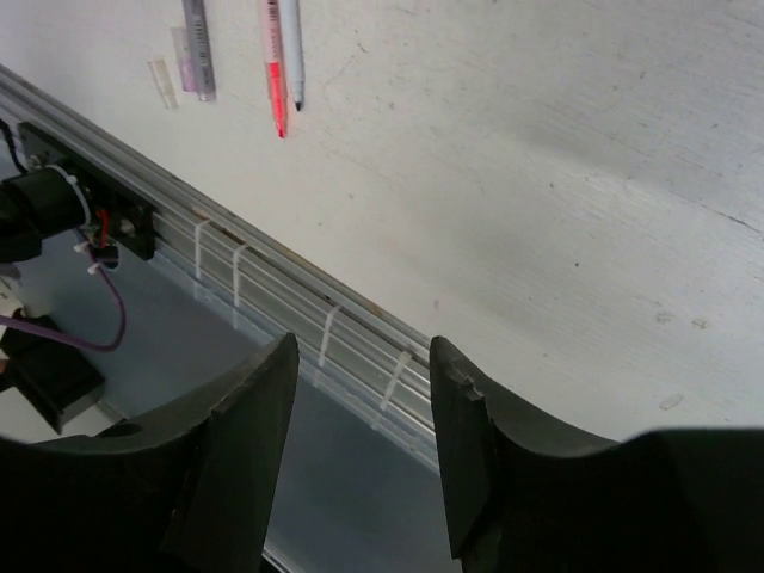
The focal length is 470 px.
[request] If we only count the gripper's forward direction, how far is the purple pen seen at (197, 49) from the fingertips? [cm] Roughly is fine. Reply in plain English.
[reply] The purple pen seen at (197, 49) lies ahead of the gripper tips, along the gripper axis, by 23 centimetres.
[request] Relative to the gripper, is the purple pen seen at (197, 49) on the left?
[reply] Yes.
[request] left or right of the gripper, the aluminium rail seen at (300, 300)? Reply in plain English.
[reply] Compared with the jaws, the aluminium rail seen at (300, 300) is off to the left.
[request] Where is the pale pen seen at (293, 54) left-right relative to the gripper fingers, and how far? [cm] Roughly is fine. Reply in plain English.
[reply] Seen from the wrist camera, the pale pen seen at (293, 54) is offset from the fingertips by 5 centimetres to the left.
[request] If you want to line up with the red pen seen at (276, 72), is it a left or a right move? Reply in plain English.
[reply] With respect to the fingers, the red pen seen at (276, 72) is located on the left.
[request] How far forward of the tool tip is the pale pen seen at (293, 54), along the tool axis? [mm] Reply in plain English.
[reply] For the fingertips to be even with the pale pen seen at (293, 54), the arm must advance 193 millimetres.
